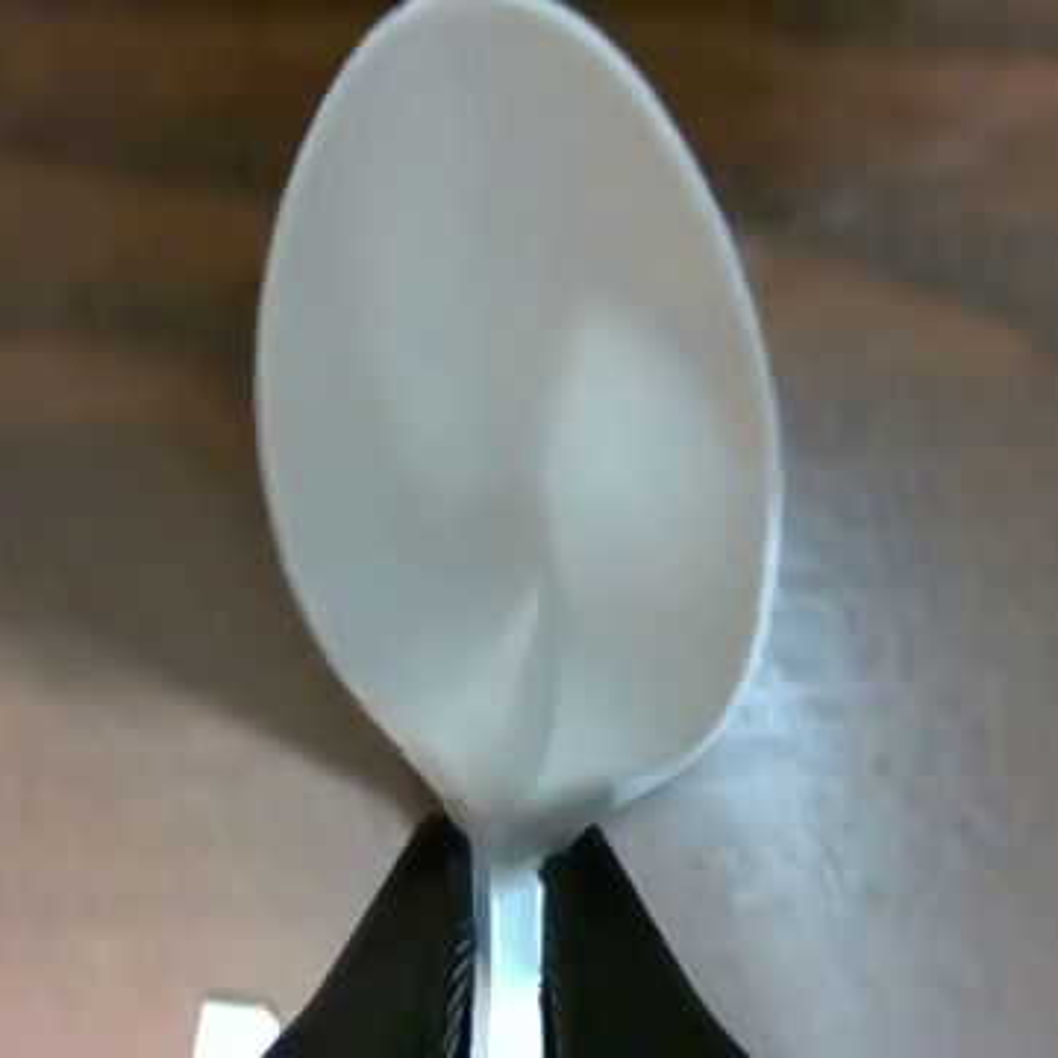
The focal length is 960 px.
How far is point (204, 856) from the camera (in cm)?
10.0
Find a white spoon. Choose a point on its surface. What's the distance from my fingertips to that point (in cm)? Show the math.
Where the fingertips would meet: pixel (486, 868), depth ≈ 9.5 cm
White spoon: pixel (580, 368), depth ≈ 6.8 cm
Ahead = object depth − fingertip depth = 6.8 − 9.5 = -2.7 cm
Right of the fingertips ≈ 0.7 cm
Down from the fingertips ≈ -4.5 cm
Total distance = √(ahead² + right² + down²) = √((-2.7)² + 0.7² + (-4.5)²) = 5.3 cm
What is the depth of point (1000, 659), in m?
0.088
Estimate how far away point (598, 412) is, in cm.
7.0
